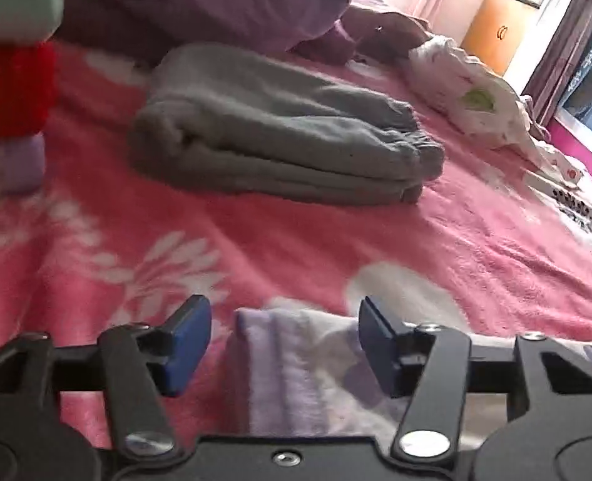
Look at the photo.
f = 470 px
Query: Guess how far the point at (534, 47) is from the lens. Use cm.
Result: 189.1
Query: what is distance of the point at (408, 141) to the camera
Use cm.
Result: 36.0
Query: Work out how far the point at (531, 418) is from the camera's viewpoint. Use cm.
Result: 6.5
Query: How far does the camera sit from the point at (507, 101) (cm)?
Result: 65.1
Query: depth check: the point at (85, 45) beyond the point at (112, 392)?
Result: yep
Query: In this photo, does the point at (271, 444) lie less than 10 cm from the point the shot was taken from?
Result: yep
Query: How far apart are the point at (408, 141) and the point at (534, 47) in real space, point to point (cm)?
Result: 203.8
